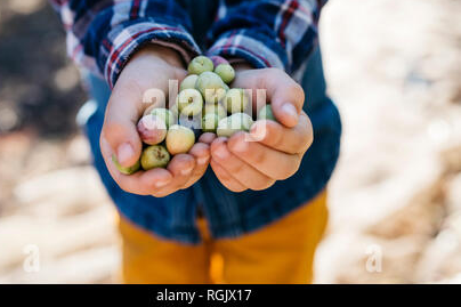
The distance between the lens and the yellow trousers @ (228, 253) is 93 cm.
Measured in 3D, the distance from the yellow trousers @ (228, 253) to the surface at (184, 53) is 27 cm.
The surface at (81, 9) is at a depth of 85 cm.
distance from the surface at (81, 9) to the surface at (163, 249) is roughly 30 cm
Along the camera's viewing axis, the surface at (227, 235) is 90 cm out.
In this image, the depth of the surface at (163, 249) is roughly 93 cm.
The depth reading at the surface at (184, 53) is 82 cm.
